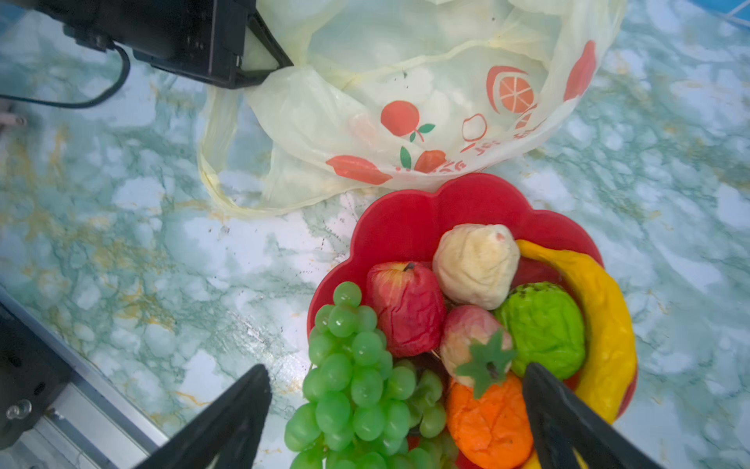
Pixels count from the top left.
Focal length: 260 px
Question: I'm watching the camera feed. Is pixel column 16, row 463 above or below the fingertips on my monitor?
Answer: below

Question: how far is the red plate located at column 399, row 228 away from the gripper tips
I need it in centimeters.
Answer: 15.5 cm

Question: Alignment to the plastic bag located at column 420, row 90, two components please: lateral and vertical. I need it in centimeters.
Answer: 3.3 cm right and 8.7 cm up

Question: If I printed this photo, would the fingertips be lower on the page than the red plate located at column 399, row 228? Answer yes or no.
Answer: yes

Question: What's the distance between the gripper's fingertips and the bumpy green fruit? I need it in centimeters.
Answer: 15.0 cm

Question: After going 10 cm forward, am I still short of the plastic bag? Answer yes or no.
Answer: yes

